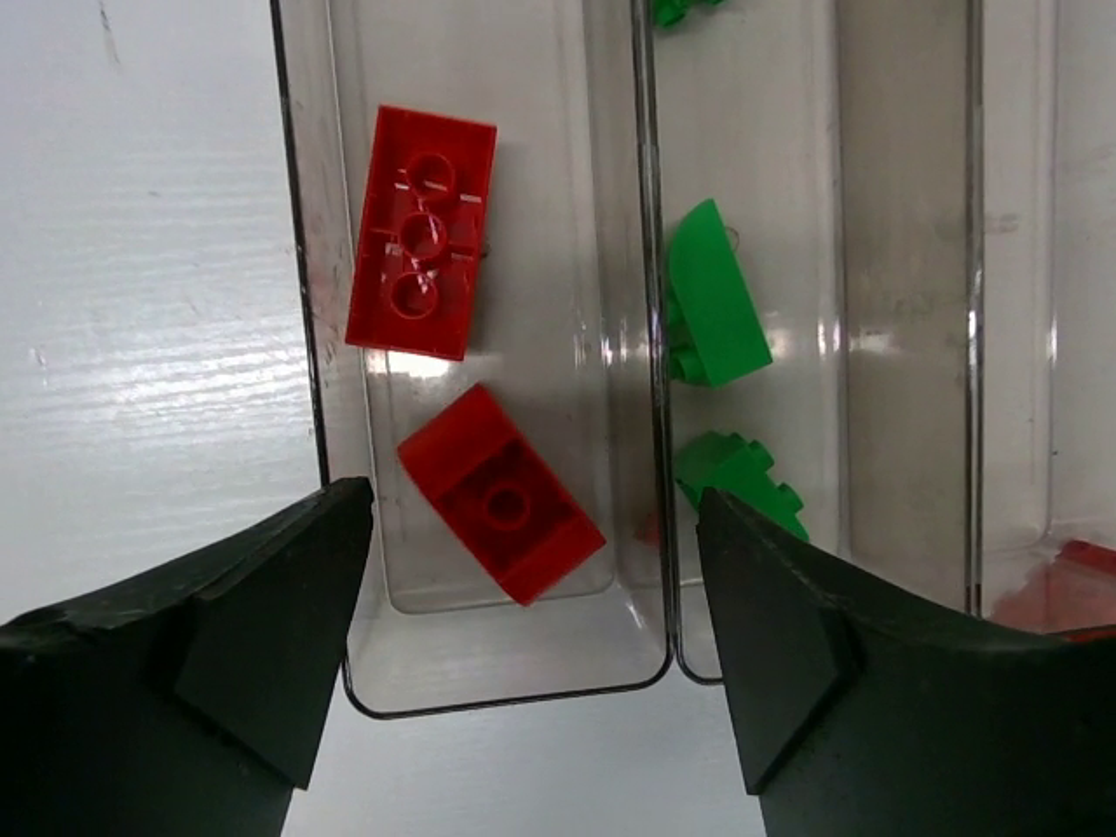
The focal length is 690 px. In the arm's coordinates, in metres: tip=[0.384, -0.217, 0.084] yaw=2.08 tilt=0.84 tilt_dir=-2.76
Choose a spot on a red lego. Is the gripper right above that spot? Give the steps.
Red lego: pixel (471, 462)
Going straight down, the gripper lands at: (513, 476)
Offset right in the image ≈ -0.011 m
Offset up in the image ≈ 0.004 m
Image right, in the arm's axes = (cos(yaw), sin(yaw)) = (cos(2.08), sin(2.08)) = (-0.487, 0.873)
Image up, in the arm's axes = (-sin(yaw), cos(yaw)) = (-0.873, -0.487)
Move = offset right × image right + offset up × image up = -0.011 × (-0.487, 0.873) + 0.004 × (-0.873, -0.487) = (0.002, -0.012) m
Goal = tip + move = (0.384, -0.217) + (0.002, -0.012) = (0.386, -0.229) m
Length of the move = √(0.002² + (-0.012)²) = 0.012 m
Lined up (within 0.02 m)? 0.012 < 0.02, so yes
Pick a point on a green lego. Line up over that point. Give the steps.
Green lego: pixel (715, 332)
Going straight down, the gripper lands at: (513, 476)
Offset right in the image ≈ 0.053 m
Offset up in the image ≈ 0.040 m
Image right, in the arm's axes = (cos(yaw), sin(yaw)) = (cos(2.08), sin(2.08)) = (-0.487, 0.873)
Image up, in the arm's axes = (-sin(yaw), cos(yaw)) = (-0.873, -0.487)
Move = offset right × image right + offset up × image up = 0.053 × (-0.487, 0.873) + 0.040 × (-0.873, -0.487) = (-0.061, 0.027) m
Goal = tip + move = (0.384, -0.217) + (-0.061, 0.027) = (0.323, -0.190) m
Length of the move = √((-0.061)² + 0.027²) = 0.067 m
Lined up before the move (within 0.02 m)? 0.067 ≥ 0.02, so no
